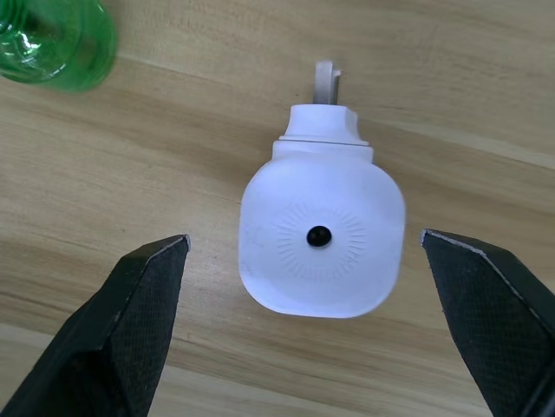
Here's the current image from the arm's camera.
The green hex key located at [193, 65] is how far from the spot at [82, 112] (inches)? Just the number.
green hex key not found
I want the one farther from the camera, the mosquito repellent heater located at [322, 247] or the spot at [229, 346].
spot at [229, 346]
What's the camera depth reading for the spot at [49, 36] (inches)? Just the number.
4.6
